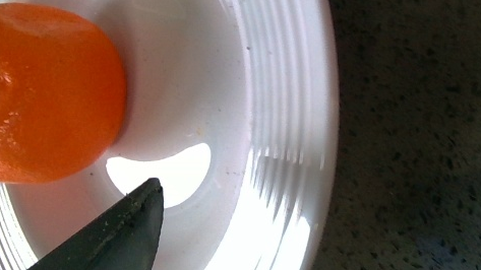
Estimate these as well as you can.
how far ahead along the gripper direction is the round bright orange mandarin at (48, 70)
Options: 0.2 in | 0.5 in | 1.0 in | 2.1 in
2.1 in
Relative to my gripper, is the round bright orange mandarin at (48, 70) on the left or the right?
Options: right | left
left
